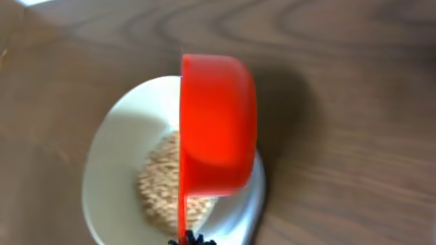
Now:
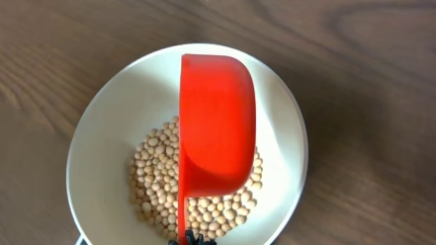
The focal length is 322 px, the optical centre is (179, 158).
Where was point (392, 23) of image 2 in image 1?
[328, 6]
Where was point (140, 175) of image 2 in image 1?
[143, 189]
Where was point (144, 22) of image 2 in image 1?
[142, 70]
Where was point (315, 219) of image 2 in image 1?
[291, 194]
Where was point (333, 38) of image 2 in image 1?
[282, 35]
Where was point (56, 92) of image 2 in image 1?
[91, 143]
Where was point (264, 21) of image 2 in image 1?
[227, 40]
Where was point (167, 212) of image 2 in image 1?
[166, 213]
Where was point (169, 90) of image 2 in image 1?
[149, 119]
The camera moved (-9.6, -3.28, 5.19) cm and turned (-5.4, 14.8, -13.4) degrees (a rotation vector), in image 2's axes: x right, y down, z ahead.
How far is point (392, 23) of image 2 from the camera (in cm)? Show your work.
Same point in image 1: (328, 6)
Lens distortion: small
Corrected for the turn = (328, 6) rotated by (5.4, -14.8, 13.4) degrees = (273, 12)
Shift in x = 273 - 392 = -119 px
Pixels from centre = 273 - 179 = 94 px
Depth = (focal length * move right - pixels from centre * move ahead) / shift = (322 * (-9.6) - 94 * 5.19) / (-119) = (-3091.2 - 487.86) / (-119) = -3579.06 / (-119) = 30.1 cm
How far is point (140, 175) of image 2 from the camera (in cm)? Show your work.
Same point in image 1: (143, 189)
Lens distortion: small
Corrected for the turn = (143, 189) rotated by (5.4, -14.8, 13.4) degrees = (52, 140)
Shift in x = 52 - 140 = -88 px
Pixels from centre = 52 - 179 = -127 px
Depth = (focal length * move right - pixels from centre * move ahead) / shift = (322 * (-9.6) - (-127) * 5.19) / (-88) = (-3091.2 - (-659.13)) / (-88) = -2432.07 / (-88) = 27.6 cm
